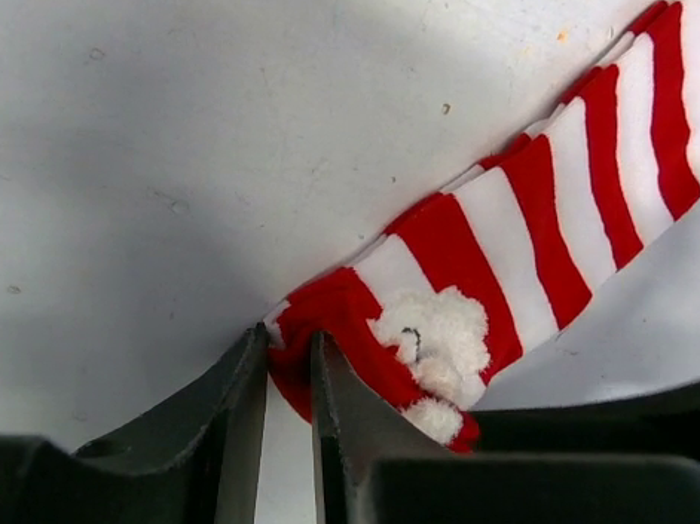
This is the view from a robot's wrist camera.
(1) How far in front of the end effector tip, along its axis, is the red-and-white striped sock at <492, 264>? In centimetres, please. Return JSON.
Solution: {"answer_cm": 3.0}
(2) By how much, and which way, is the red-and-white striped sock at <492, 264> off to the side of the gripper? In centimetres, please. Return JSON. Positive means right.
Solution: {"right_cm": 5.9}
